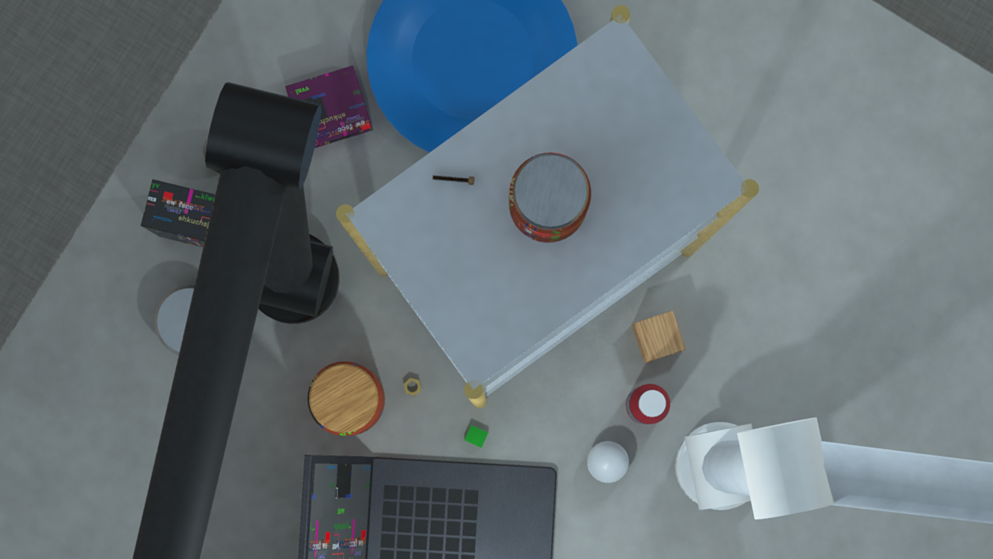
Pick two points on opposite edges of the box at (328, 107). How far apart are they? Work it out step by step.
True span: about 7.9 cm
Opposite edges: (319, 76), (339, 140)
Span in pixels = sqrt((339 - 319)^2 + (140 - 76)^2) = 67 px
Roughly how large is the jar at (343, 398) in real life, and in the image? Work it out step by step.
True span: about 8.9 cm
Opposite edges: (307, 398), (384, 398)
Span in pixels = 384 - 307 = 77 px
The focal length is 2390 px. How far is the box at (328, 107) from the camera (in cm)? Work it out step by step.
Distance = focal length * true span / span in pixels = 2390 * 7.9 / 67 = 281.8 cm
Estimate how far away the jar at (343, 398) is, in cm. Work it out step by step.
Distance = focal length * true span / span in pixels = 2390 * 8.9 / 77 = 276.2 cm
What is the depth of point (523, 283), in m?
2.13
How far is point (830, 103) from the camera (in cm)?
285.3
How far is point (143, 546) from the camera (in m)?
2.31
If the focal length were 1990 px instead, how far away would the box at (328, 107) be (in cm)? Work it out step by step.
Distance = focal length * true span / span in pixels = 1990 * 7.9 / 67 = 234.6 cm
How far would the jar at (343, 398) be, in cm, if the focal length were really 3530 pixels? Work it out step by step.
Distance = focal length * true span / span in pixels = 3530 * 8.9 / 77 = 408.0 cm
